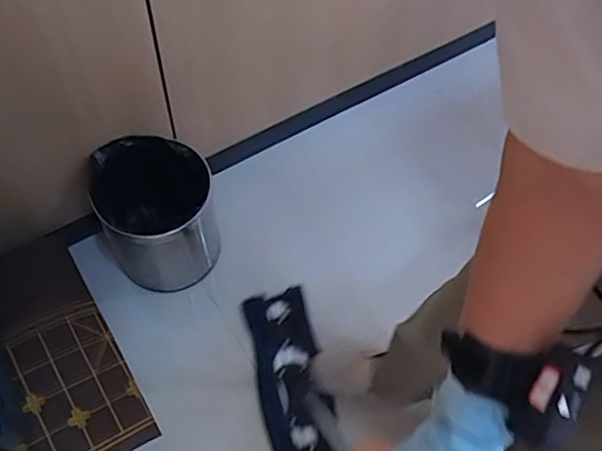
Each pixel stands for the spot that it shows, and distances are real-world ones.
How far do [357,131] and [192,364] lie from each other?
2.307 feet

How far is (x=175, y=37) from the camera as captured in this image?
1.002 m

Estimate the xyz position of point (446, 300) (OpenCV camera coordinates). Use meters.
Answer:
(0.196, 0.101, 0.803)

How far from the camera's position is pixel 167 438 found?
1.148 metres

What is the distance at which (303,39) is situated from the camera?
124.5 cm

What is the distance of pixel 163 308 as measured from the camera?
4.092ft

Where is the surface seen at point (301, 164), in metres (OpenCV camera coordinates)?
(0.001, -0.149, 1.423)

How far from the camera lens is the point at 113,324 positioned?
1232 millimetres

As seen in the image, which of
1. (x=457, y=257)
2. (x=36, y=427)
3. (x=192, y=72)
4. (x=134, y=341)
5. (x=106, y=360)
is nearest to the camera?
(x=36, y=427)

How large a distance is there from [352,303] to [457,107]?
1.918 ft

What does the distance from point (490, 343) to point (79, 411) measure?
75.1cm

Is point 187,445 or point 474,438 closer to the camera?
point 474,438

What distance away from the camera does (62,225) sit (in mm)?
1200

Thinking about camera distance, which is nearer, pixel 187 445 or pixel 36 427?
pixel 36 427

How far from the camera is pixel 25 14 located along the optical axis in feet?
2.467

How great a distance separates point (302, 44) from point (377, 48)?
0.223 metres

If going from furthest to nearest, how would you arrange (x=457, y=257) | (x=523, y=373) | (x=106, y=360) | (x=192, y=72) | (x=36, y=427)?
(x=457, y=257)
(x=192, y=72)
(x=106, y=360)
(x=36, y=427)
(x=523, y=373)

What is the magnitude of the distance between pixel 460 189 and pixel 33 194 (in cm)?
103.7

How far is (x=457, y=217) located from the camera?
5.073ft

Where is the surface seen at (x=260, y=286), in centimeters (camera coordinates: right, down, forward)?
(-9.2, 13.8, 132.4)

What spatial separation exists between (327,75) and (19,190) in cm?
71.4

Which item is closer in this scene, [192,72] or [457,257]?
[192,72]

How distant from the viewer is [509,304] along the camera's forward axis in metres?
0.413
